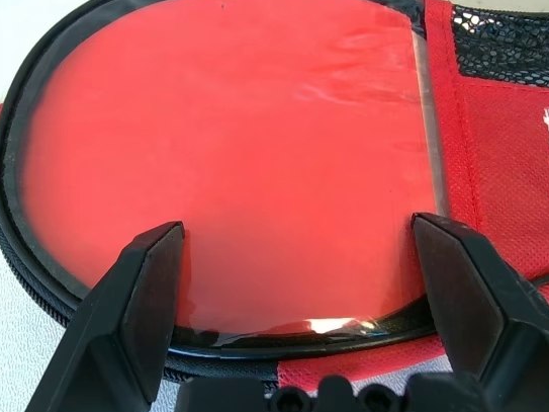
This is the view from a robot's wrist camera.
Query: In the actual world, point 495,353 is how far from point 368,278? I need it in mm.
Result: ~45 mm
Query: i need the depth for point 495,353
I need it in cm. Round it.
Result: Approximately 8 cm.
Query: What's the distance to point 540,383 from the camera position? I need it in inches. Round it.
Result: I'd say 3 in.
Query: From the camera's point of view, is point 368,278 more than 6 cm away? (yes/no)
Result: yes
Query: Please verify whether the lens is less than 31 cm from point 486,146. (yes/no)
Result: yes
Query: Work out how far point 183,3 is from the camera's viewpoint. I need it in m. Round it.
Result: Depth: 0.18 m.
